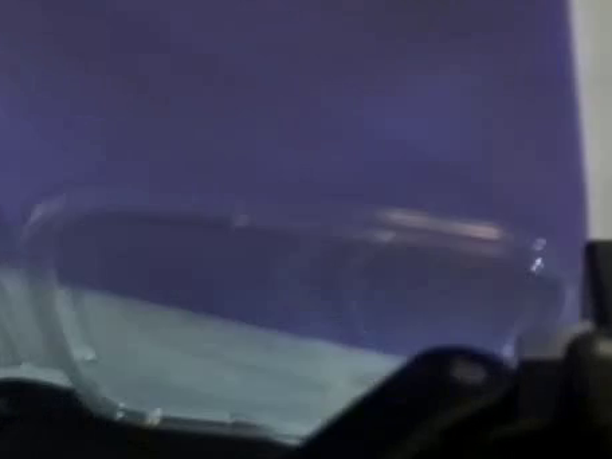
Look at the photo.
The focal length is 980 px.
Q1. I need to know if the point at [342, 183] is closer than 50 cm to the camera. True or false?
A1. true

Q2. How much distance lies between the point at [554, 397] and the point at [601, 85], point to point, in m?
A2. 0.099 m

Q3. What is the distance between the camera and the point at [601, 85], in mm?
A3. 200 mm

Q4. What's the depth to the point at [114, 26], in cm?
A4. 25.0 cm

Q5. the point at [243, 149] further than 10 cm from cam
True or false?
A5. true

